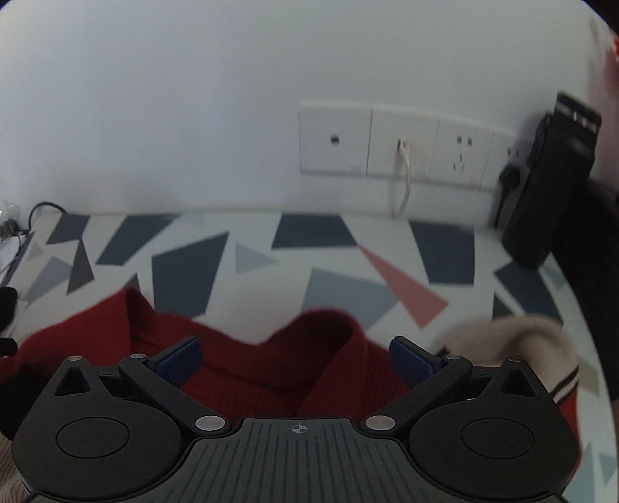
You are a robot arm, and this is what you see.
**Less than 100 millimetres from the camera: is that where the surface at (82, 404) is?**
yes

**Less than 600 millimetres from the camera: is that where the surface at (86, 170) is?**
yes

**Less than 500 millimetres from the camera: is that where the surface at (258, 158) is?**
yes

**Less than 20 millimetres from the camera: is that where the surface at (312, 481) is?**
no

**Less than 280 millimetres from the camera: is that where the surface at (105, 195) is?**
no

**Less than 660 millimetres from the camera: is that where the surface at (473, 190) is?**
yes

